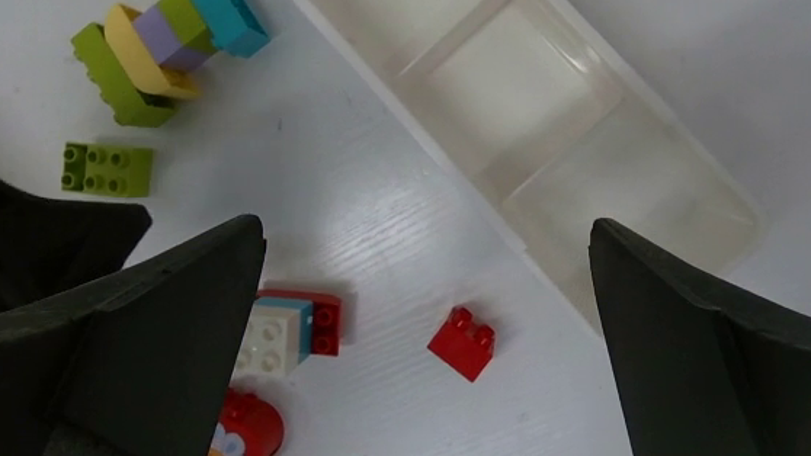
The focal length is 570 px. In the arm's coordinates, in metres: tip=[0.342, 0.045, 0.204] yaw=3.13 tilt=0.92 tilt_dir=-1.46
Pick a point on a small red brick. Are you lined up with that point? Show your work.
Small red brick: pixel (462, 340)
Spot straight below the gripper: (480, 207)
Gap right in the picture ≈ -0.014 m
Gap up in the picture ≈ -0.074 m
Picture right, in the arm's axes = (cos(yaw), sin(yaw)) = (cos(3.13), sin(3.13)) = (-1.000, 0.012)
Picture up, in the arm's axes = (-sin(yaw), cos(yaw)) = (-0.012, -1.000)
Move = gap right × picture right + gap up × picture up = -0.014 × (-1.000, 0.012) + (-0.074) × (-0.012, -1.000) = (0.015, 0.074) m
Target = tip + move = (0.342, 0.045) + (0.015, 0.074) = (0.357, 0.119) m
Length of the move = √(0.015² + 0.074²) = 0.076 m
Lined up (within 0.02 m)? 0.076 ≥ 0.02, so no
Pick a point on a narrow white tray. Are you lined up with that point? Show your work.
Narrow white tray: pixel (521, 83)
Spot straight below the gripper: (480, 207)
Gap right in the picture ≈ 0.017 m
Gap up in the picture ≈ 0.068 m
Picture right, in the arm's axes = (cos(yaw), sin(yaw)) = (cos(3.13), sin(3.13)) = (-1.000, 0.012)
Picture up, in the arm's axes = (-sin(yaw), cos(yaw)) = (-0.012, -1.000)
Move = gap right × picture right + gap up × picture up = 0.017 × (-1.000, 0.012) + 0.068 × (-0.012, -1.000) = (-0.018, -0.068) m
Target = tip + move = (0.342, 0.045) + (-0.018, -0.068) = (0.324, -0.023) m
Length of the move = √((-0.018)² + (-0.068)²) = 0.070 m
Lined up (within 0.02 m)? 0.070 ≥ 0.02, so no
